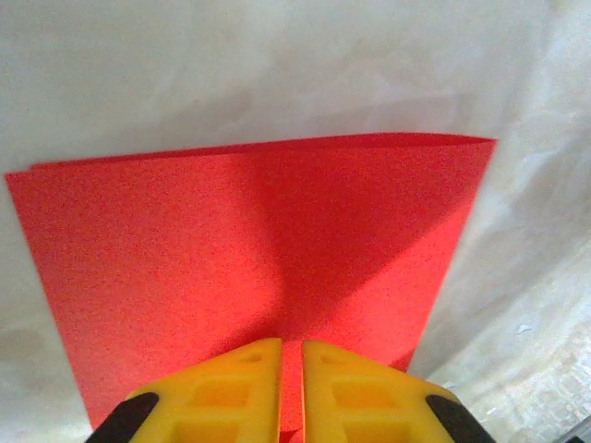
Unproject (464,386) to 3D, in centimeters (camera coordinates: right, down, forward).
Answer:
(8.7, 8.1, 18.0)

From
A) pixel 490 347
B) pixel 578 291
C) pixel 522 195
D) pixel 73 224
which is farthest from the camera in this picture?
pixel 578 291

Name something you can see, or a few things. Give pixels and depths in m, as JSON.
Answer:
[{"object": "paper", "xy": [250, 250], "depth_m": 0.079}]

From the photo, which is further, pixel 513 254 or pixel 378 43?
pixel 513 254

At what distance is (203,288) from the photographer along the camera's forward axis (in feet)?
0.258

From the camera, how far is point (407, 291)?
0.115 meters

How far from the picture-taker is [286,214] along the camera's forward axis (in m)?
0.079

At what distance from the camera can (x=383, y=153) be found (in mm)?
84

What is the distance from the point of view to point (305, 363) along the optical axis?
7.8cm

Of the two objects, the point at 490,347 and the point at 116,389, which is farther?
the point at 490,347

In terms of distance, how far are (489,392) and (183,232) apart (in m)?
0.213

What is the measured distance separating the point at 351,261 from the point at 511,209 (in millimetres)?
71

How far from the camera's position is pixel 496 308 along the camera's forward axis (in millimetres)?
157

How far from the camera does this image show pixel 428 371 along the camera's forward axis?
0.153 meters

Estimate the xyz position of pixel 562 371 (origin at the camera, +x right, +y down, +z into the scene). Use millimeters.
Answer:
(199, 107, 262)

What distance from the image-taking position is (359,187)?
0.086 meters

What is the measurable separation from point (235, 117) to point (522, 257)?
137mm

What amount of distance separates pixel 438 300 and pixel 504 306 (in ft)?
0.177
